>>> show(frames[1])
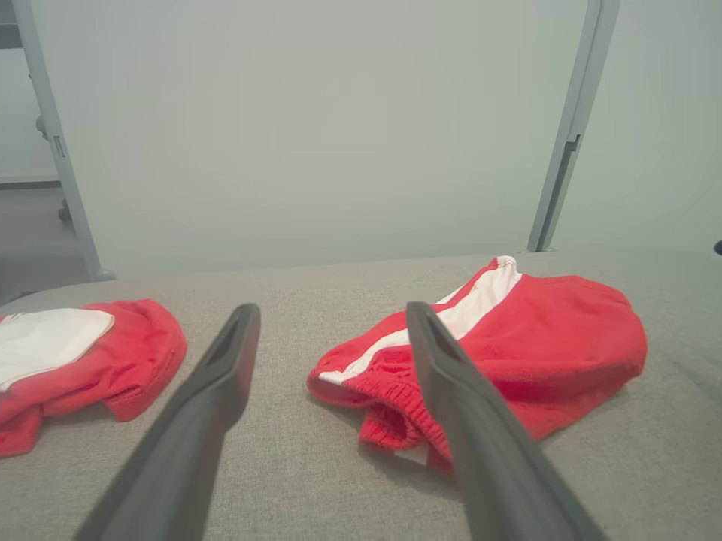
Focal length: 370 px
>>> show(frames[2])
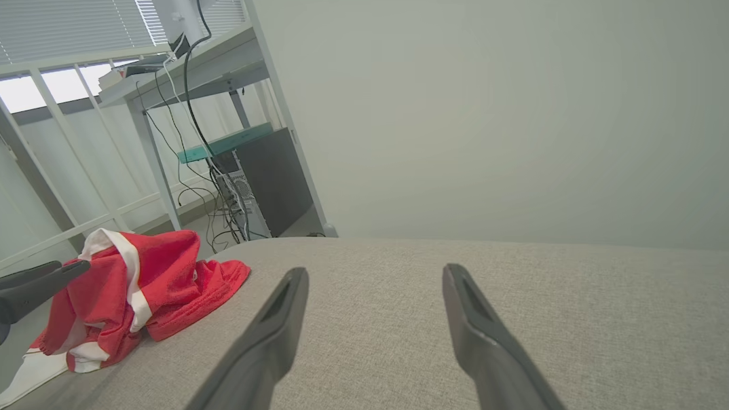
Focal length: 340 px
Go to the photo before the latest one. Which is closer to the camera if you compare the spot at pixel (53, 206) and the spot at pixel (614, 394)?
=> Going with the spot at pixel (614, 394).
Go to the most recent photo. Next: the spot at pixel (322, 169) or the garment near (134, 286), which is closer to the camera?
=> Should be the garment near (134, 286).
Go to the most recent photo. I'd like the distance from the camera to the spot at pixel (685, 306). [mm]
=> Maybe 212 mm.
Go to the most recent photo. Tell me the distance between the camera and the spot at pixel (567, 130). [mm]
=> The spot at pixel (567, 130) sits about 539 mm away.
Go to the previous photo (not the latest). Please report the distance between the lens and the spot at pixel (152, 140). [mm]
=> About 638 mm.
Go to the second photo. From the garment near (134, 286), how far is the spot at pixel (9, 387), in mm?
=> Around 207 mm.
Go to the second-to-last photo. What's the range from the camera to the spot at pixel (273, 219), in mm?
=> Somewhere near 746 mm.
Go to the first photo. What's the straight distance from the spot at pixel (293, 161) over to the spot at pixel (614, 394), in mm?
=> About 611 mm.
